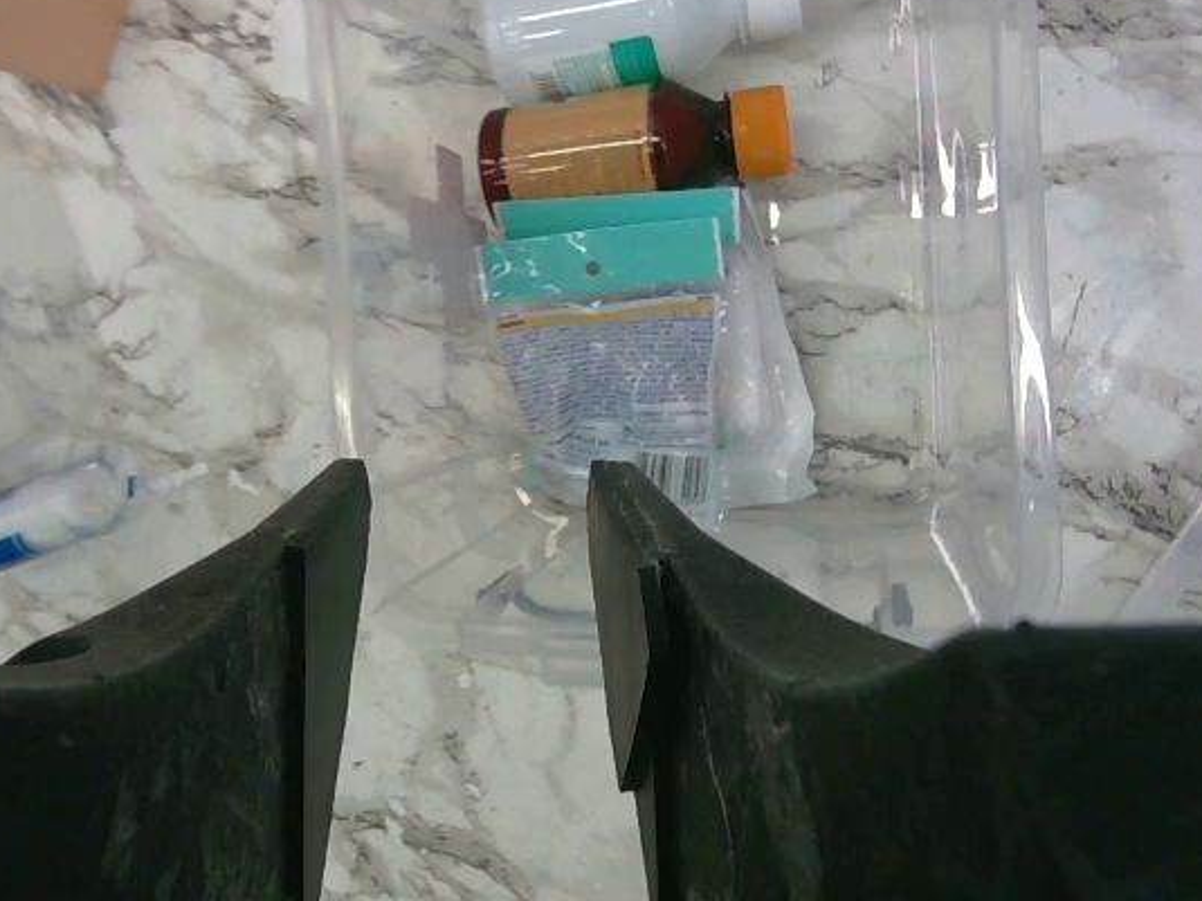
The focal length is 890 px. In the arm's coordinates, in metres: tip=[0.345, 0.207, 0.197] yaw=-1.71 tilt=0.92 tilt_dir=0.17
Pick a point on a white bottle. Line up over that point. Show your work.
White bottle: pixel (627, 12)
Spot straight below the gripper: (646, 414)
Offset right in the picture ≈ -0.005 m
Offset up in the picture ≈ 0.125 m
Picture right, in the arm's axes = (cos(yaw), sin(yaw)) = (cos(-1.71), sin(-1.71)) = (-0.139, -0.990)
Picture up, in the arm's axes = (-sin(yaw), cos(yaw)) = (0.990, -0.139)
Move = offset right · picture right + offset up · picture up = -0.005 · (-0.139, -0.990) + 0.125 · (0.990, -0.139) = (0.124, -0.012) m
New position = tip + move = (0.345, 0.207) + (0.124, -0.012) = (0.469, 0.195) m
Length of the move = √(0.124² + (-0.012)²) = 0.125 m
Lined up before the move (within 0.02 m)? 0.125 ≥ 0.02, so no
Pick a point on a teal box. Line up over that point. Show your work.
Teal box: pixel (609, 239)
Spot straight below the gripper: (646, 414)
Offset right in the picture ≈ -0.012 m
Offset up in the picture ≈ 0.056 m
Picture right, in the arm's axes = (cos(yaw), sin(yaw)) = (cos(-1.71), sin(-1.71)) = (-0.139, -0.990)
Picture up, in the arm's axes = (-sin(yaw), cos(yaw)) = (0.990, -0.139)
Move = offset right · picture right + offset up · picture up = -0.012 · (-0.139, -0.990) + 0.056 · (0.990, -0.139) = (0.057, 0.004) m
New position = tip + move = (0.345, 0.207) + (0.057, 0.004) = (0.402, 0.211) m
Length of the move = √(0.057² + 0.004²) = 0.057 m
Lined up before the move (within 0.02 m)? 0.057 ≥ 0.02, so no
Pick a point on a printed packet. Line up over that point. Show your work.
Printed packet: pixel (625, 374)
Spot straight below the gripper: (646, 414)
Offset right in the picture ≈ -0.007 m
Offset up in the picture ≈ 0.013 m
Picture right, in the arm's axes = (cos(yaw), sin(yaw)) = (cos(-1.71), sin(-1.71)) = (-0.139, -0.990)
Picture up, in the arm's axes = (-sin(yaw), cos(yaw)) = (0.990, -0.139)
Move = offset right · picture right + offset up · picture up = -0.007 · (-0.139, -0.990) + 0.013 · (0.990, -0.139) = (0.014, 0.005) m
New position = tip + move = (0.345, 0.207) + (0.014, 0.005) = (0.359, 0.212) m
Length of the move = √(0.014² + 0.005²) = 0.015 m
Lined up before the move (within 0.02 m)? 0.015 < 0.02, so yes
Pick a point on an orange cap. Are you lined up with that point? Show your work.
Orange cap: pixel (762, 133)
Spot straight below the gripper: (646, 414)
Offset right in the picture ≈ 0.034 m
Offset up in the picture ≈ 0.087 m
Picture right, in the arm's axes = (cos(yaw), sin(yaw)) = (cos(-1.71), sin(-1.71)) = (-0.139, -0.990)
Picture up, in the arm's axes = (-sin(yaw), cos(yaw)) = (0.990, -0.139)
Move = offset right · picture right + offset up · picture up = 0.034 · (-0.139, -0.990) + 0.087 · (0.990, -0.139) = (0.081, -0.046) m
New position = tip + move = (0.345, 0.207) + (0.081, -0.046) = (0.426, 0.161) m
Length of the move = √(0.081² + (-0.046)²) = 0.093 m
Lined up (within 0.02 m)? 0.093 ≥ 0.02, so no
